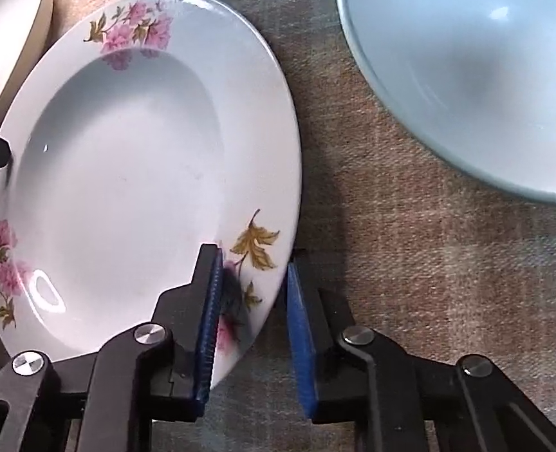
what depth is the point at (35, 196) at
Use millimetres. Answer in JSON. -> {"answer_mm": 190}
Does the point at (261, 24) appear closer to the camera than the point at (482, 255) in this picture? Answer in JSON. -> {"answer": false}
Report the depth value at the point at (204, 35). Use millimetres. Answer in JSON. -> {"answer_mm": 145}
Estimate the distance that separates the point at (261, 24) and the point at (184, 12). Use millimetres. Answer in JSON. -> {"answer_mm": 35}
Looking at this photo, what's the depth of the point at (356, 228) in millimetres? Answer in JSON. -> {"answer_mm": 136}
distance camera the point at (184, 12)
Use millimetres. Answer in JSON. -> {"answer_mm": 150}
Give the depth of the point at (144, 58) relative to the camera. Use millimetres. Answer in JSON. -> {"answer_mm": 164}
